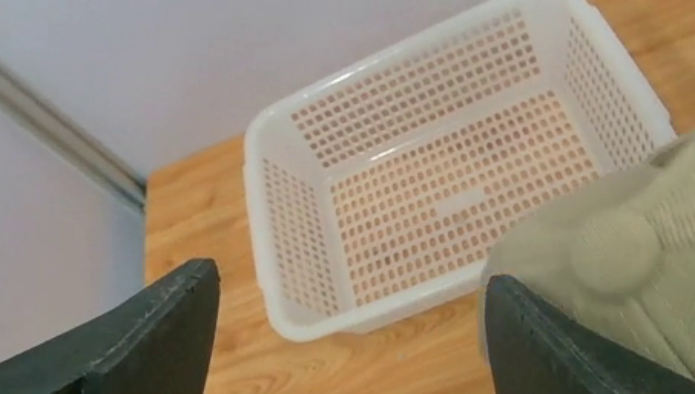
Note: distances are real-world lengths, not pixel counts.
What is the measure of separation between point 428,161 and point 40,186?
1.386 ft

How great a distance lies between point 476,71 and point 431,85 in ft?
0.153

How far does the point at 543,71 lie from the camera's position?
665mm

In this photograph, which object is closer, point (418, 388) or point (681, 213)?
point (681, 213)

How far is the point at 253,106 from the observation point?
0.804 metres

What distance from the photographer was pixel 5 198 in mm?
670

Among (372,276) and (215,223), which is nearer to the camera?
(372,276)

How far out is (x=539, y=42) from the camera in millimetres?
645

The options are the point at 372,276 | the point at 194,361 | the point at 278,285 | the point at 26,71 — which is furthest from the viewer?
the point at 26,71

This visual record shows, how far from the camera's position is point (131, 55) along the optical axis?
0.717 m

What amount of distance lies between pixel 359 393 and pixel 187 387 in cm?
49.5

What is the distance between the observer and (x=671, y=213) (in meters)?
0.144

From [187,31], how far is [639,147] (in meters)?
0.460

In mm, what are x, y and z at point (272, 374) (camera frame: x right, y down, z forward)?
(-73, 173, 644)

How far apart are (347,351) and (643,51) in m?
0.418

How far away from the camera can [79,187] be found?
2.567 feet

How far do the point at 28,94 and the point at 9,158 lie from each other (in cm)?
8.1

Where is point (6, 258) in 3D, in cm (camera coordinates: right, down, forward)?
(-33.1, 6.0, 64.2)

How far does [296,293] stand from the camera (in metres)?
0.587

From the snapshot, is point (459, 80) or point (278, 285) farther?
point (459, 80)

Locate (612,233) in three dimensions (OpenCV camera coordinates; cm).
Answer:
(5.8, 0.8, 14.3)

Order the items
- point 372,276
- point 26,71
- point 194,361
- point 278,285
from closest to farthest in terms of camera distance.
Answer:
point 194,361 < point 278,285 < point 372,276 < point 26,71

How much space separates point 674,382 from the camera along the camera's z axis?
8.5 centimetres
